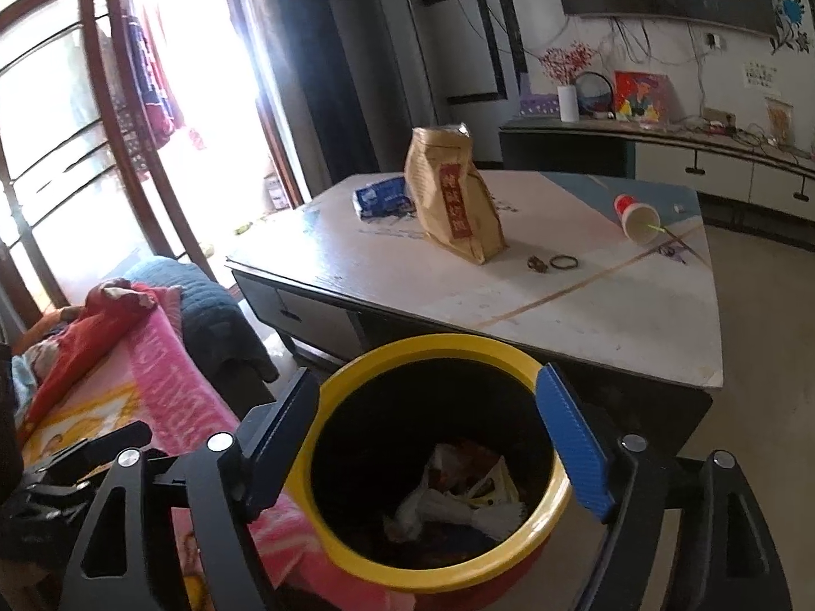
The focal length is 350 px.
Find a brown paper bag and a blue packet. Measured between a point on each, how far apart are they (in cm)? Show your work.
Brown paper bag: pixel (456, 209), depth: about 60.7 cm
Blue packet: pixel (387, 197), depth: about 96.5 cm
Difference in the image plane: about 20.0 cm
Depth difference = 96.5 - 60.7 = 35.8 cm
Straight-line distance = sqrt(difference in the image plane^2 + depth difference^2) = sqrt(20.0^2 + 35.8^2) = 41.0 cm
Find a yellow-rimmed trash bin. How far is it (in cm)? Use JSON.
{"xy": [409, 395], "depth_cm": 40.7}
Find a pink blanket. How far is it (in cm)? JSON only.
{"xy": [146, 380], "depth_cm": 35.1}
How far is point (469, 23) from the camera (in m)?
1.700
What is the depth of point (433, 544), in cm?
36.4
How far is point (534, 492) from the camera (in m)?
0.341
